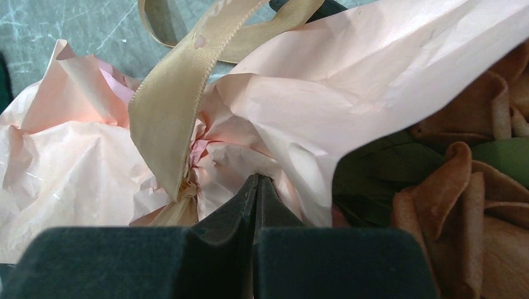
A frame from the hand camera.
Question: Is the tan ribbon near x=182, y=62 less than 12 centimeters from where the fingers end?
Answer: Yes

